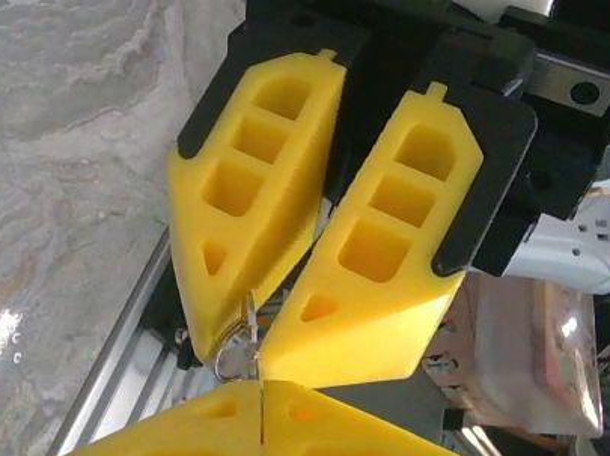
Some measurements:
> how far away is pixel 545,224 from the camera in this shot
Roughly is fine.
0.43 m
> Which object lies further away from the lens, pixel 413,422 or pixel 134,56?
Pixel 413,422
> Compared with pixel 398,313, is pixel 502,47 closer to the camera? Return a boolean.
False
